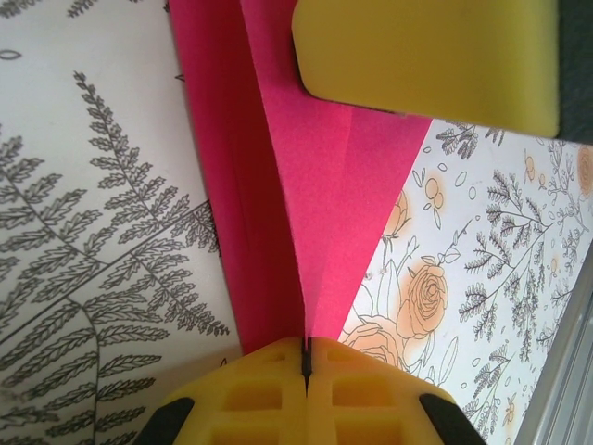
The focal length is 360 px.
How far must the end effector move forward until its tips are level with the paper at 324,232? 1.3 cm
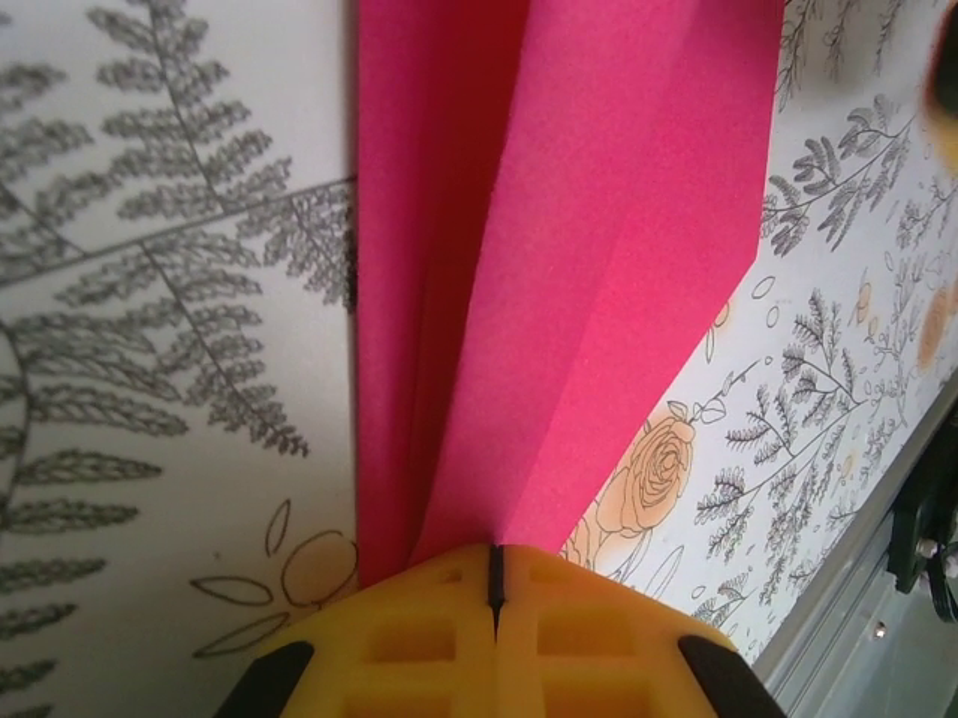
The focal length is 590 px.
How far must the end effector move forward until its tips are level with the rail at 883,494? 15.0 cm
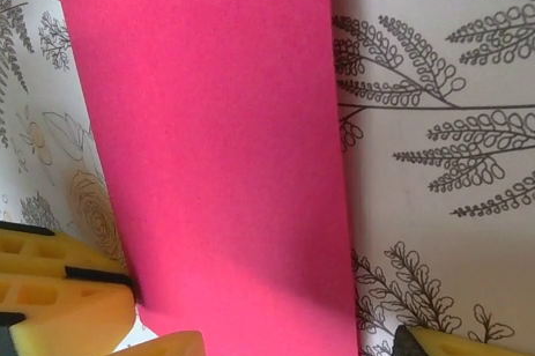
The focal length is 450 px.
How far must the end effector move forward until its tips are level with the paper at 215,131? 3.0 cm
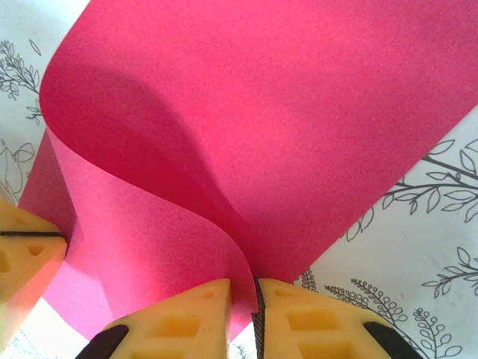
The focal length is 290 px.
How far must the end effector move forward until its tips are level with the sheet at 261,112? 0.7 cm
